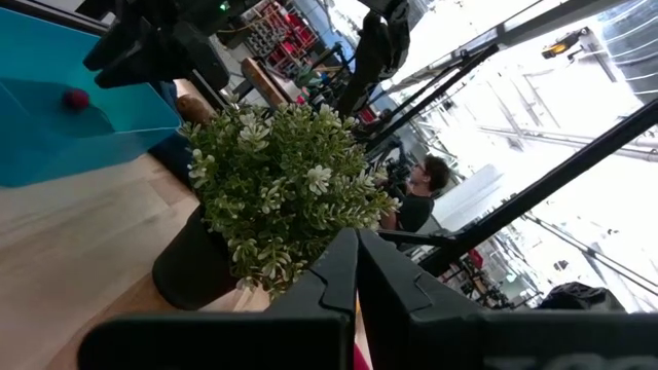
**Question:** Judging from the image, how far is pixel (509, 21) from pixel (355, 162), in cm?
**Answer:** Roughly 327.3cm.

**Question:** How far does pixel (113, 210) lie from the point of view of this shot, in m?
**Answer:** 0.312m from the camera.

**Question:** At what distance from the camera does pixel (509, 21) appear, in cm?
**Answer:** 281.3cm.

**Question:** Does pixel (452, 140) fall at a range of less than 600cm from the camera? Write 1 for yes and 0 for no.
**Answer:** 1

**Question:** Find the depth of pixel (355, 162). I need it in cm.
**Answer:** Around 26.7cm.

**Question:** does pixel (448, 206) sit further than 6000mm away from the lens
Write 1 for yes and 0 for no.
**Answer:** 0

